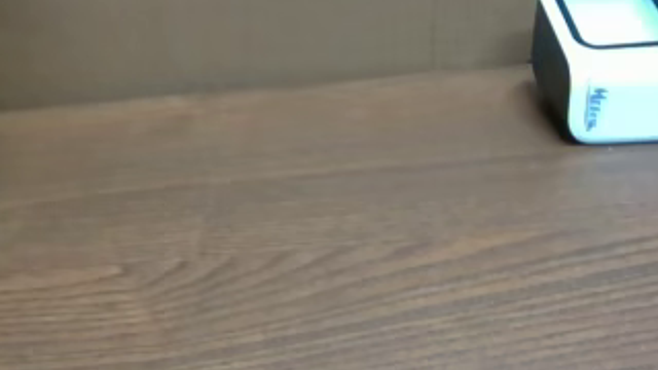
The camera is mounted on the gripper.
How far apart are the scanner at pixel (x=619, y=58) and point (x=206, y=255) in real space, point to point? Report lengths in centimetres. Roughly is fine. 31 cm
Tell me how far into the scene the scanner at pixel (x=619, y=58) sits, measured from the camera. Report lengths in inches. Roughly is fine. 19 in
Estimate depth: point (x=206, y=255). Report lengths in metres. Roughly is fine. 0.40 m
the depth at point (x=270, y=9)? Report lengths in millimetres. 586 mm
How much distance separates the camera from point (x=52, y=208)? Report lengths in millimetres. 445 mm
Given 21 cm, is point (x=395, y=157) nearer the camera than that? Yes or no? No
